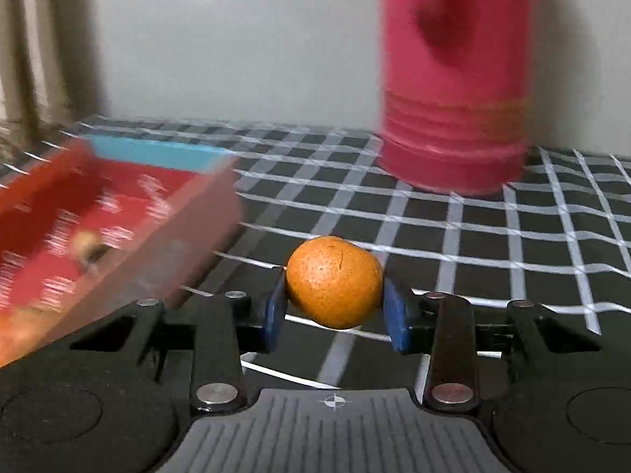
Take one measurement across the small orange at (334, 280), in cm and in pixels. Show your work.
Actual span: about 2.6 cm
Edge pixels: (314, 320), (353, 244)
Span in pixels = sqrt((353 - 314)^2 + (320 - 244)^2) = 85 px
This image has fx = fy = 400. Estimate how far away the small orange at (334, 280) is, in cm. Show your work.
Depth = focal length * actual span / span in pixels = 400 * 2.6 / 85 = 12.2 cm
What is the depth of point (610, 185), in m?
0.33
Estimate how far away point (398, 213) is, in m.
0.31
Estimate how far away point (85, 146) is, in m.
0.32
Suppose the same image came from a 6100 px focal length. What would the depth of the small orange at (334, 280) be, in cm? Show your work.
Depth = focal length * actual span / span in pixels = 6100 * 2.6 / 85 = 186.6 cm
